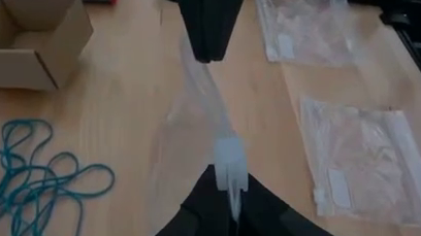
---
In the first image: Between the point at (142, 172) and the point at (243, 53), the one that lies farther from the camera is the point at (243, 53).
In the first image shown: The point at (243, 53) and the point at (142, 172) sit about twenty-four centimetres from each other.
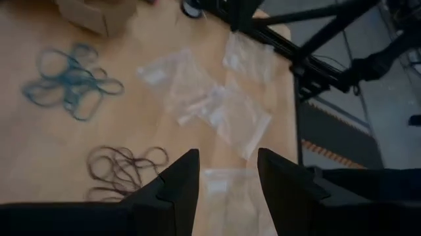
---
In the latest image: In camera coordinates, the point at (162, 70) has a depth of forty-eight centimetres.
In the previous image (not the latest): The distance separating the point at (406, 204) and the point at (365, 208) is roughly five centimetres.
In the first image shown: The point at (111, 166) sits thirty-four centimetres from the camera.
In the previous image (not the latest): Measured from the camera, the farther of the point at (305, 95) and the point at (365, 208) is the point at (305, 95).
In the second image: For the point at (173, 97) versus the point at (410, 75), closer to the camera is the point at (173, 97).
